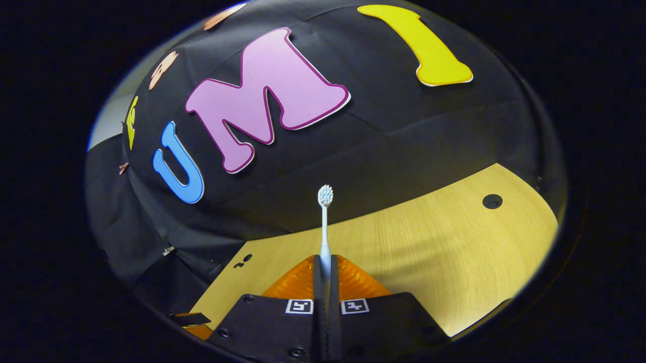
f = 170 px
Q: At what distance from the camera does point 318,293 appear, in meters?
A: 0.073
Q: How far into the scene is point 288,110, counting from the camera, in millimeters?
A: 273
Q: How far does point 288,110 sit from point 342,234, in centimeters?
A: 37.2
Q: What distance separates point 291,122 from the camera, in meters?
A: 0.287
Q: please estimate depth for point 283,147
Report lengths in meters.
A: 0.324
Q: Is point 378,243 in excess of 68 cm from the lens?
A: No.
